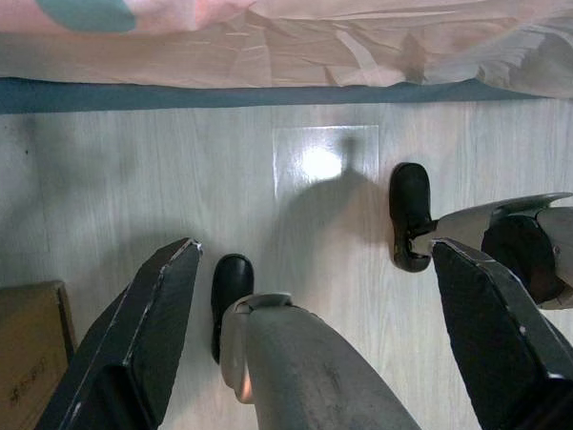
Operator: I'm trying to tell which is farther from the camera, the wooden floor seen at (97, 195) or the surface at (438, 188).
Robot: the surface at (438, 188)
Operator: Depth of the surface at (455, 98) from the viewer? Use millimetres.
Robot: 672 mm
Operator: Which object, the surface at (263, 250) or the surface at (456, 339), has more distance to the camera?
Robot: the surface at (263, 250)
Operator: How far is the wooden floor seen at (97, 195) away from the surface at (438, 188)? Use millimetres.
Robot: 587 mm
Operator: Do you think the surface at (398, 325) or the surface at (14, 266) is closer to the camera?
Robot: the surface at (14, 266)
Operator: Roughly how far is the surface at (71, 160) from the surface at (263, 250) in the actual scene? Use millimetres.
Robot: 334 mm
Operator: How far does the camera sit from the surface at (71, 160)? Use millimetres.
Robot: 595 mm
